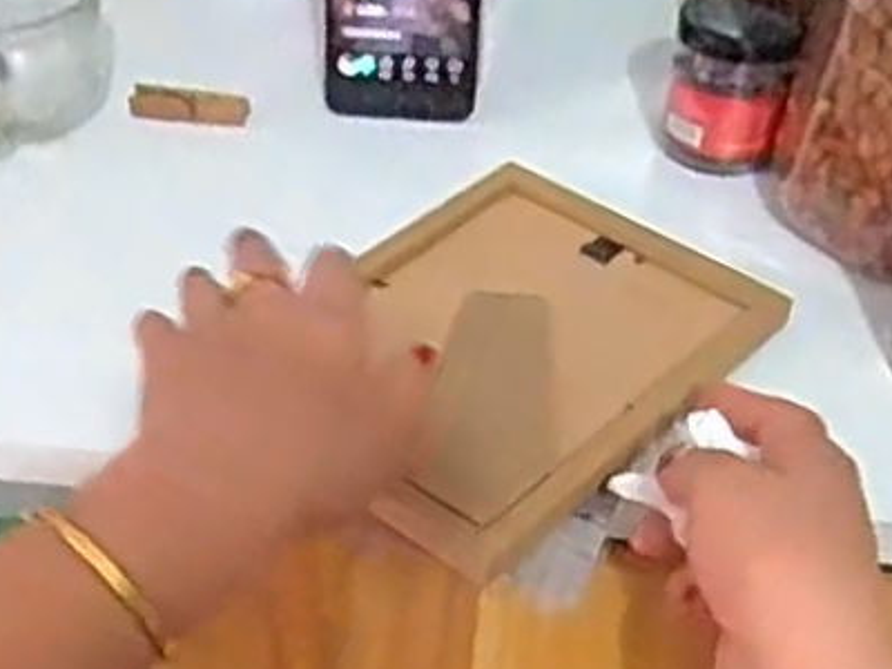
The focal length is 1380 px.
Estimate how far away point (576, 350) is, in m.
0.559
